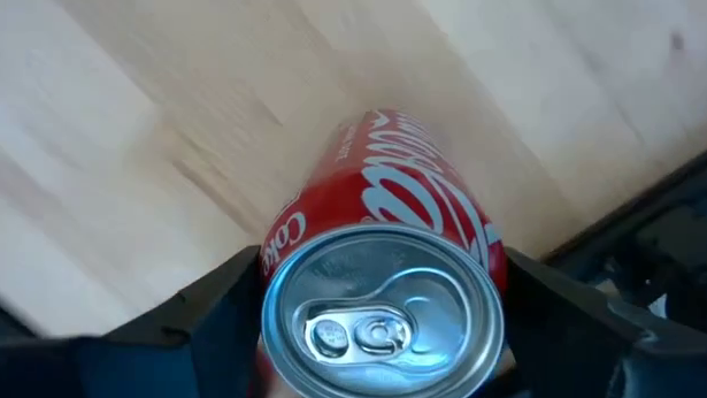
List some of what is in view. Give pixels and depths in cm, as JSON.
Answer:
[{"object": "held red can", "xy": [384, 311], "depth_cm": 7.8}]

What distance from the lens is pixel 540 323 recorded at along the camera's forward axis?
8.1 cm

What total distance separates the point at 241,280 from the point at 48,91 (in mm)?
210

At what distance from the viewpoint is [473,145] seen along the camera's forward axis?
20.2 cm

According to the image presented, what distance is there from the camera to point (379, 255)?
7.7cm

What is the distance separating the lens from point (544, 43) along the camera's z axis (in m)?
0.185

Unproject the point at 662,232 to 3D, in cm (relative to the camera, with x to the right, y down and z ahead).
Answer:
(14.2, 1.6, 16.8)

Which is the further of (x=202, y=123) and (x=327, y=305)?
(x=202, y=123)

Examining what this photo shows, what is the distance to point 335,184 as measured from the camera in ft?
0.278

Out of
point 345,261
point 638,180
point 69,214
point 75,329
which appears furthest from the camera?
point 75,329

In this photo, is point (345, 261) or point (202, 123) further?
point (202, 123)

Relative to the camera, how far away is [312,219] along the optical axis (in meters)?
0.080

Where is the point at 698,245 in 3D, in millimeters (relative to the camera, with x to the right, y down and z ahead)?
(139, 19, 148)

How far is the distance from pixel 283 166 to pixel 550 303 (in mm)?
162

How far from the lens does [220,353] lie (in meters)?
0.065

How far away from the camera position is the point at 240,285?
7.8 centimetres

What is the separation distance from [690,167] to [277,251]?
0.733 ft

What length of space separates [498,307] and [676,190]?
0.170 metres
